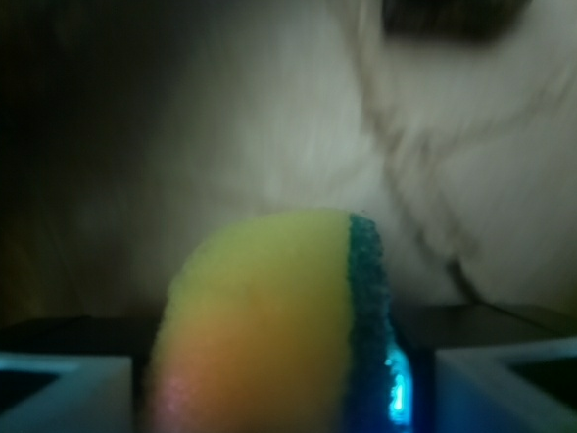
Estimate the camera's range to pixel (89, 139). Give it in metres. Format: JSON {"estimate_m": 0.075}
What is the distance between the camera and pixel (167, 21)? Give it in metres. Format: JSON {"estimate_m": 0.071}
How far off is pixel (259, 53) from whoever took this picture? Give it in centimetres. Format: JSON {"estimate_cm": 7.0}
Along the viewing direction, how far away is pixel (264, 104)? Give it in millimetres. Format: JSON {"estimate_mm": 70}
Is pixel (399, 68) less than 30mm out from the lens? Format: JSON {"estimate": false}
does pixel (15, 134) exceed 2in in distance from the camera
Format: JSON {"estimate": true}
